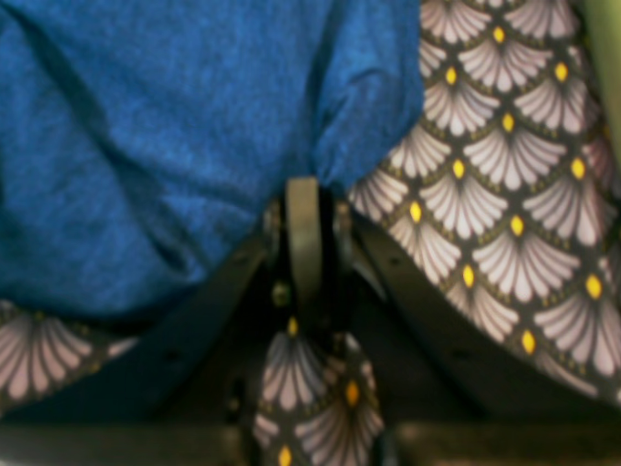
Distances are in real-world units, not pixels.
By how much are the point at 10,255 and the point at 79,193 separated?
25 millimetres

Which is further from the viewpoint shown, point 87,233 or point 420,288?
point 87,233

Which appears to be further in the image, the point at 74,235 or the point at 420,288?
the point at 74,235

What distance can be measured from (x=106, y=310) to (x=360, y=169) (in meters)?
0.09

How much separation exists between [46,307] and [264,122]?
0.09 metres

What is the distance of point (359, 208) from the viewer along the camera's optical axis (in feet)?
0.41

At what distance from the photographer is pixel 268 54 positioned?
12.2 centimetres

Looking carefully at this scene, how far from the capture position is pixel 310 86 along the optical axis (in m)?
0.12

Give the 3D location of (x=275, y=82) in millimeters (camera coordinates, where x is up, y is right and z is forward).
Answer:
(51, -12, 120)

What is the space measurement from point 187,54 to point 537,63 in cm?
13.0

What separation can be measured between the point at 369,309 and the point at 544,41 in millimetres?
132

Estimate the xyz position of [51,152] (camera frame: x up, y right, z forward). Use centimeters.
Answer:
(2.5, -8.1, 11.3)

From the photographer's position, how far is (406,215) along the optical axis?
12.4cm

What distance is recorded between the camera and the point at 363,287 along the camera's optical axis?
3.27 inches

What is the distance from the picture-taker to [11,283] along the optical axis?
0.10 metres

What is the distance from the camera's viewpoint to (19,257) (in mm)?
104

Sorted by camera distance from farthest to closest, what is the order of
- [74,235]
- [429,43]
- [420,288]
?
[429,43]
[74,235]
[420,288]

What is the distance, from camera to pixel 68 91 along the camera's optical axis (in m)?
0.12

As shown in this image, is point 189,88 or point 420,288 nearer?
point 420,288

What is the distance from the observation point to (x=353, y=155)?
112mm

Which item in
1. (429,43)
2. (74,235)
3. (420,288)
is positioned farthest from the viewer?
(429,43)

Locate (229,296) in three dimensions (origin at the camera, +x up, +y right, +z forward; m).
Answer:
(-0.013, -0.017, 0.073)

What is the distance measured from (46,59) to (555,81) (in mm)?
184
